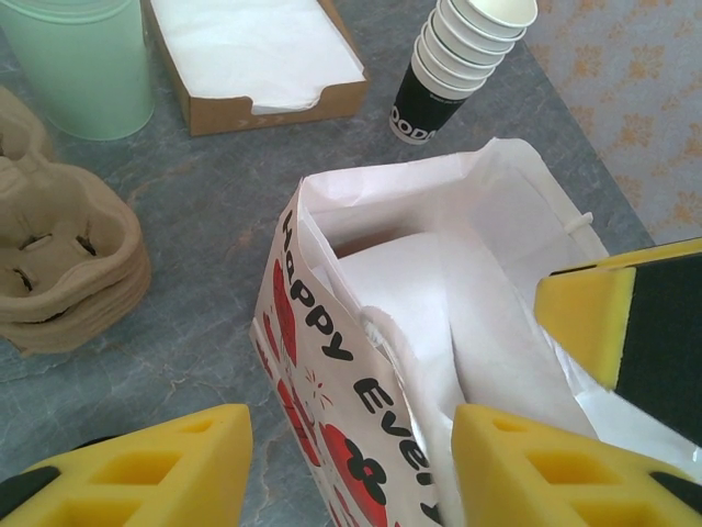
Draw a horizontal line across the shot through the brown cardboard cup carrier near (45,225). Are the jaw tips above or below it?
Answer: Below
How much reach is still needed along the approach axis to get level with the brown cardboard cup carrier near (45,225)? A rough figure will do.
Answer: 22 centimeters
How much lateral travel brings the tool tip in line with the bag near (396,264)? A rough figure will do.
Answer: Right: 3 centimeters
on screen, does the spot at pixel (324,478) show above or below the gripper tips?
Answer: Below
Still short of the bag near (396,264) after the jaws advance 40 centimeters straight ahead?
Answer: No
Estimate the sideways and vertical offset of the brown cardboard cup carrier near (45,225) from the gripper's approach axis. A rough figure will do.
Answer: Left: 22 centimeters, down: 4 centimeters
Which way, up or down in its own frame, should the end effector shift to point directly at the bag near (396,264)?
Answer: Down
